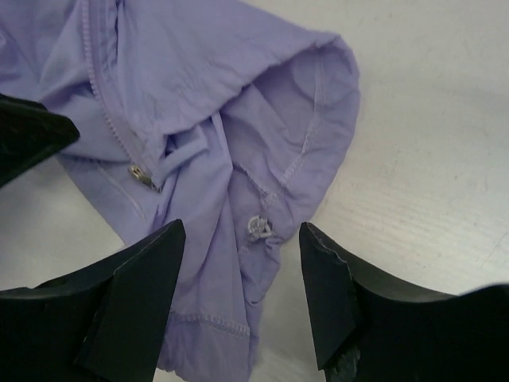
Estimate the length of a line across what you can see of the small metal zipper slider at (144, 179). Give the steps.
Real size ~ 2.5 cm
Endpoints: (130, 165), (154, 190)
Apparent size = sqrt((154 - 130)**2 + (190 - 165)**2) = 35 px
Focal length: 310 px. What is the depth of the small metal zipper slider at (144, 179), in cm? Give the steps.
Depth = focal length * real size / apparent size = 310 * 2.5 / 35 = 22.1 cm
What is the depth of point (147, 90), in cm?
20.0
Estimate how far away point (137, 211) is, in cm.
22.3
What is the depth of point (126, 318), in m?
0.086
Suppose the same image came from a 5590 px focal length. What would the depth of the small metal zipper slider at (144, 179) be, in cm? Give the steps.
Depth = focal length * real size / apparent size = 5590 * 2.5 / 35 = 399.3 cm
